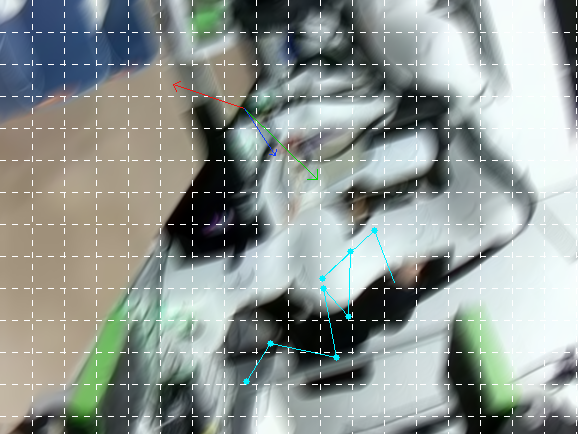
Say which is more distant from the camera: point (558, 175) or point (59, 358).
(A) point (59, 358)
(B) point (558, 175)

B

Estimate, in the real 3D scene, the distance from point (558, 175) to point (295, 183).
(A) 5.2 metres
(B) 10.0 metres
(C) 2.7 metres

C

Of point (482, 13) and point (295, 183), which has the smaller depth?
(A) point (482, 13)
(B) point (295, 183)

B

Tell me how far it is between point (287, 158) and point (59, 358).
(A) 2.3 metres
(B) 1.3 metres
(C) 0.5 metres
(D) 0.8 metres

A

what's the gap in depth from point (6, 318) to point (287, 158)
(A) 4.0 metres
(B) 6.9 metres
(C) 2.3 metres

C

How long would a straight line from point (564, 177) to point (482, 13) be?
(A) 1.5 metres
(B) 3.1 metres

A

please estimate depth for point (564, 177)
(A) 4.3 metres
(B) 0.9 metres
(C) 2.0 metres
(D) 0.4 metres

A

